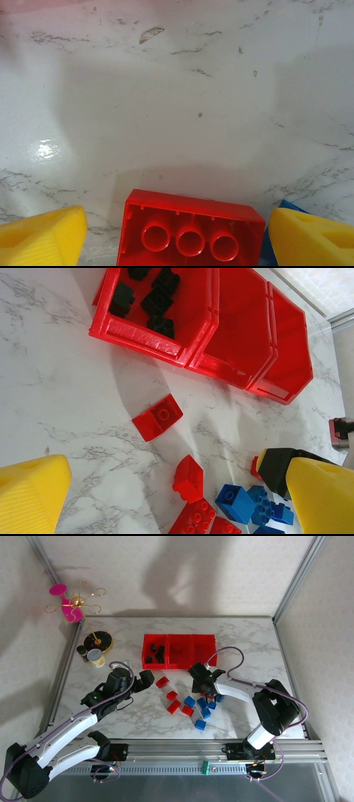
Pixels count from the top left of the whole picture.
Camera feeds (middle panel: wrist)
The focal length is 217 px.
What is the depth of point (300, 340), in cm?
40.4
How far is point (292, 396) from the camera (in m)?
0.392
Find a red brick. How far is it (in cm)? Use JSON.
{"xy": [189, 479], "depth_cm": 25.1}
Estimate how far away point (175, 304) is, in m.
0.308
